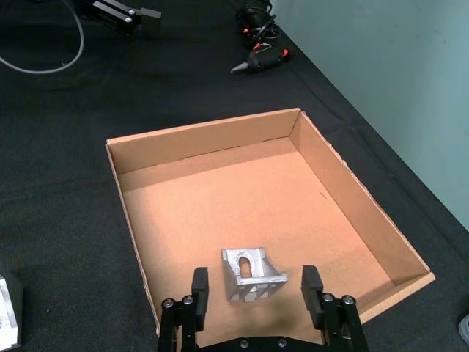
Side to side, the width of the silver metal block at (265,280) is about 4.2 cm.
